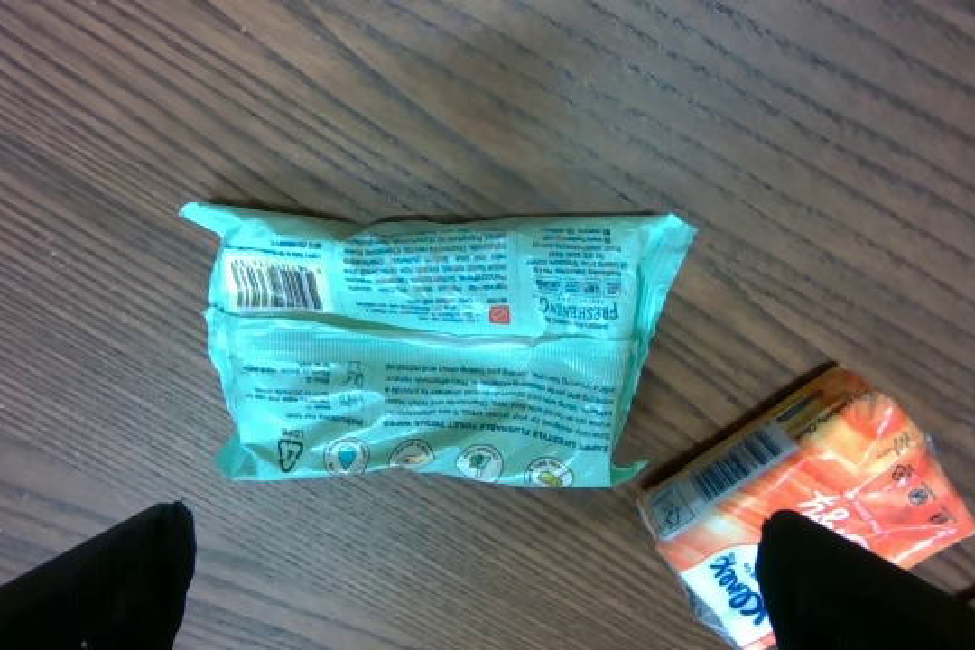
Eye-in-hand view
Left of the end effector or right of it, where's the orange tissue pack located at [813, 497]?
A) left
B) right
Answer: B
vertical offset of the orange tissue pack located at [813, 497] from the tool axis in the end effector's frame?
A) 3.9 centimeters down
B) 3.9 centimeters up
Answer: A
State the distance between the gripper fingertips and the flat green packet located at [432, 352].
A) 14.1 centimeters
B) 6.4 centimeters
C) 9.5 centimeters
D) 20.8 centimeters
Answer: B
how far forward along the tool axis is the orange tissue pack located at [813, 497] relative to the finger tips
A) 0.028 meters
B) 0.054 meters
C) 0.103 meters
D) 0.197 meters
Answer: B
